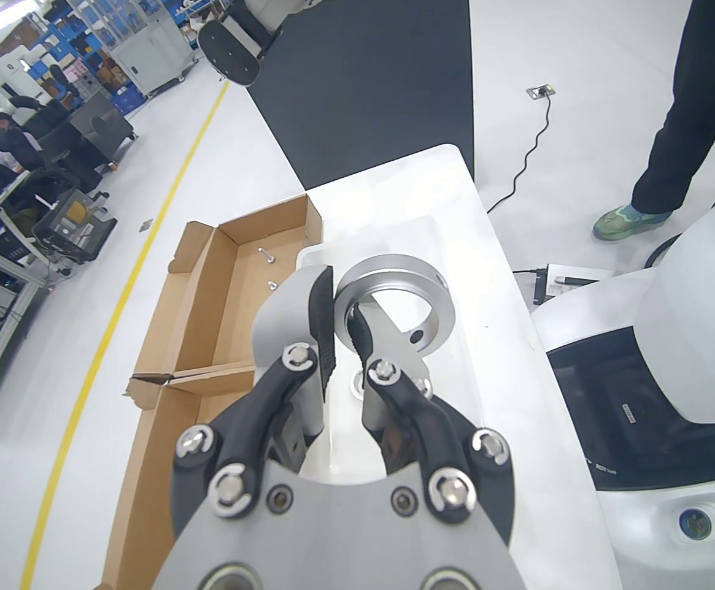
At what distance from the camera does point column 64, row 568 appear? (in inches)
42.2 inches from the camera.
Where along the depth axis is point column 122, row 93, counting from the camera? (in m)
Close to 4.702 metres.
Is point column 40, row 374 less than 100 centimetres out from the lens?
No.
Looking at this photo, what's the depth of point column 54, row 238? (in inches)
Around 84.6 inches.
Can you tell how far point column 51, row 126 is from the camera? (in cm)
306.0 centimetres or so.
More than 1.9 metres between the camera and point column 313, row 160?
No.
